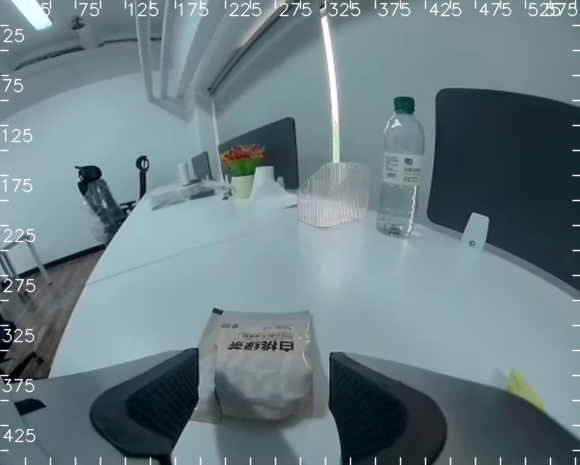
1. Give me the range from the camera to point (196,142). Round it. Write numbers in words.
two hundred eleven centimetres
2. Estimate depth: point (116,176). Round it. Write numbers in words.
two hundred five centimetres
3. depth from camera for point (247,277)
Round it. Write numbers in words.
twenty-two centimetres
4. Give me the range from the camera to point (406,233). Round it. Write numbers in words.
thirty-one centimetres
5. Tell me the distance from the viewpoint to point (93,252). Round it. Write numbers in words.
two hundred five centimetres
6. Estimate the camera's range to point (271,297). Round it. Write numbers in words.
eighteen centimetres
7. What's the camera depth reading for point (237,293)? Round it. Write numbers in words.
nineteen centimetres
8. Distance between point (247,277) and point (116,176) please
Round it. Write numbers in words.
three hundred eleven centimetres
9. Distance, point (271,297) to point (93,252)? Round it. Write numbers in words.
three hundred fifty-two centimetres
